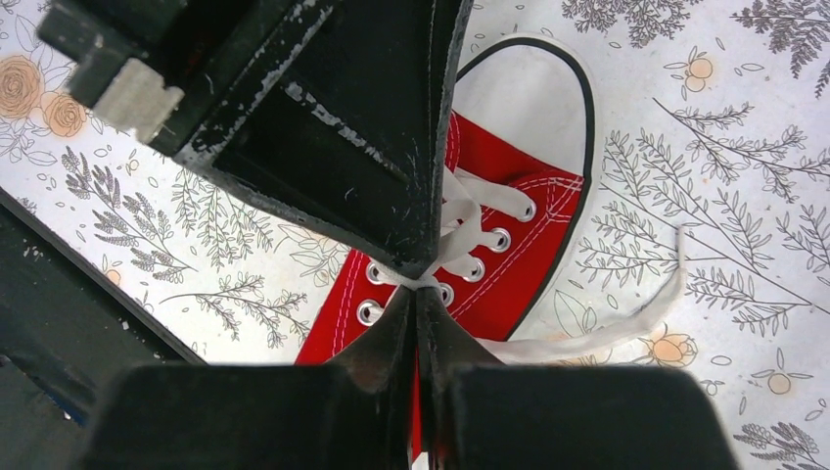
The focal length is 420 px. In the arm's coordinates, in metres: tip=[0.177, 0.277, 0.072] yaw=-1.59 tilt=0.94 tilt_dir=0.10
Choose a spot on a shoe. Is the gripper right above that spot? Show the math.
Shoe: at (523, 144)
Where the gripper would land: (439, 282)
Error right in the picture ≈ 0.039 m
Error up in the picture ≈ 0.057 m
Picture right, in the arm's axes = (cos(yaw), sin(yaw)) = (cos(-1.59), sin(-1.59)) = (-0.019, -1.000)
Picture up, in the arm's axes = (-sin(yaw), cos(yaw)) = (1.000, -0.019)
Move = error right * picture right + error up * picture up = 0.039 * (-0.019, -1.000) + 0.057 * (1.000, -0.019) = (0.056, -0.040) m
New position = tip + move = (0.177, 0.277) + (0.056, -0.040) = (0.233, 0.237) m
Distance to move = sqrt(0.056^2 + (-0.040)^2) = 0.069 m
Lined up (within 0.02 m)? 0.069 >= 0.02, so no
